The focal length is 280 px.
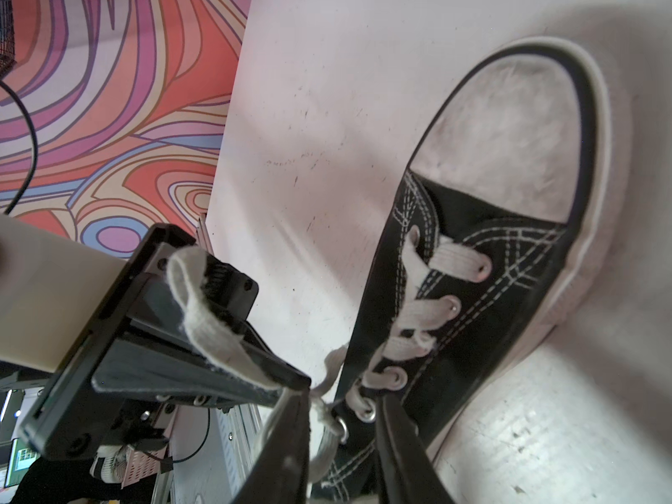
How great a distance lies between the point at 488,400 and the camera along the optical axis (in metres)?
0.129

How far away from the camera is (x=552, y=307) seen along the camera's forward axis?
0.294 ft

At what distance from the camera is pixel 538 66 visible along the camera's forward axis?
86 millimetres

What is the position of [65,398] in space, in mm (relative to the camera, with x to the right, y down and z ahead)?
(-104, 53, 113)

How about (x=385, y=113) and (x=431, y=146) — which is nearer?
(x=431, y=146)

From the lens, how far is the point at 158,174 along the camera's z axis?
1.898ft

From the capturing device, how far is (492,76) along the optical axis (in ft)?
0.324

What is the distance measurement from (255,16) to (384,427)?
1.787 feet

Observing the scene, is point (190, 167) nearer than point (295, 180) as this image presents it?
No

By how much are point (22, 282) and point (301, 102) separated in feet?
0.841

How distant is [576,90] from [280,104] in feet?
1.050

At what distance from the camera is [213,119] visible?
1.874 feet

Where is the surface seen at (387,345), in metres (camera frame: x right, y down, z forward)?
(0.020, 0.034, 0.110)

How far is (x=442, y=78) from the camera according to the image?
0.514ft

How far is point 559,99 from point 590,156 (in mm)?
18

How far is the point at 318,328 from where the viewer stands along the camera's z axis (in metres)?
0.245

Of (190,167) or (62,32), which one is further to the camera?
(190,167)
